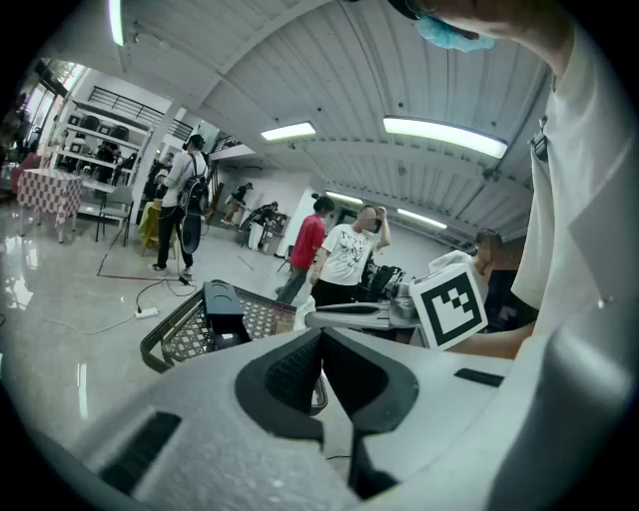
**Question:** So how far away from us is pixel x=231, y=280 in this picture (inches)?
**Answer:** 83.8 in.

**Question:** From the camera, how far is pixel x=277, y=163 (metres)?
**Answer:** 4.372 m.

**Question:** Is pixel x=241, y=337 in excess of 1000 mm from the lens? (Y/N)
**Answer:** N.

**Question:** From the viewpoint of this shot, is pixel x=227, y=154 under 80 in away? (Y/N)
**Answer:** N.

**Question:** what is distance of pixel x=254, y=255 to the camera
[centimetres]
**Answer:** 365.9 cm.

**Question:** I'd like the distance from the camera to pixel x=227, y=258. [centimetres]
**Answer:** 274.6 cm.

